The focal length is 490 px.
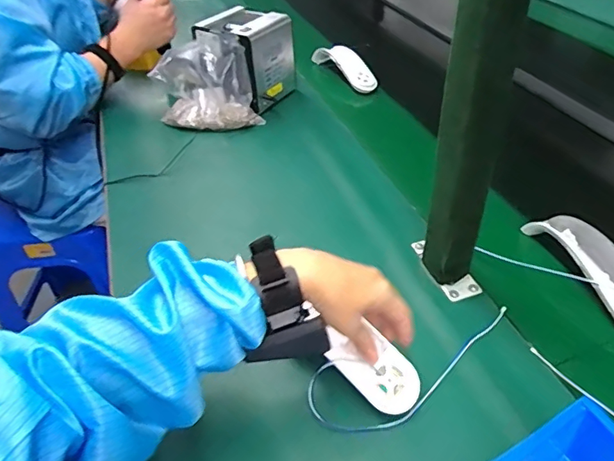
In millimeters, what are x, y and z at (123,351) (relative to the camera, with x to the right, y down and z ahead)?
(-122, 81, 350)

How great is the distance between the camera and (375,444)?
1.427 feet

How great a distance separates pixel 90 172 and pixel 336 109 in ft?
1.628

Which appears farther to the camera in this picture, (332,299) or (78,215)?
(78,215)

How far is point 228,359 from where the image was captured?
14.85 inches

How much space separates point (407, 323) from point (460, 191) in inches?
5.44

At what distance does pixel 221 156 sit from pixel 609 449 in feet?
2.041

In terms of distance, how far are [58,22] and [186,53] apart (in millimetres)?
250

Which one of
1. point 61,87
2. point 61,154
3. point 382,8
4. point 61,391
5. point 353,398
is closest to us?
point 61,391

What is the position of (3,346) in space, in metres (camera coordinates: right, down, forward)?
(-0.191, 0.073, 0.336)

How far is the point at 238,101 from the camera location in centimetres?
82.0

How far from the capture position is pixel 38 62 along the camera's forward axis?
0.809 metres

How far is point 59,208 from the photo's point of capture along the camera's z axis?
3.356 feet

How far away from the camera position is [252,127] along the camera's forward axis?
32.81 inches

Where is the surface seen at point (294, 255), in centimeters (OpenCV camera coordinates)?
(-0.9, 1.9, 40.0)

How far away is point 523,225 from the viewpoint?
0.619 m

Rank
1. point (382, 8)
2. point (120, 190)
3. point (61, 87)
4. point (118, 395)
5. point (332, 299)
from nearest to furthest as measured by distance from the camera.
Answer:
point (118, 395) → point (332, 299) → point (120, 190) → point (61, 87) → point (382, 8)

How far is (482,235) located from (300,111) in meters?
0.433

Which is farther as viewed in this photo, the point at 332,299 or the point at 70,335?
the point at 332,299

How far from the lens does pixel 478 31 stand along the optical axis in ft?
1.216

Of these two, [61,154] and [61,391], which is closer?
[61,391]

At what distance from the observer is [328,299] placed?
0.400 meters

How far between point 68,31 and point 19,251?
45.9 centimetres
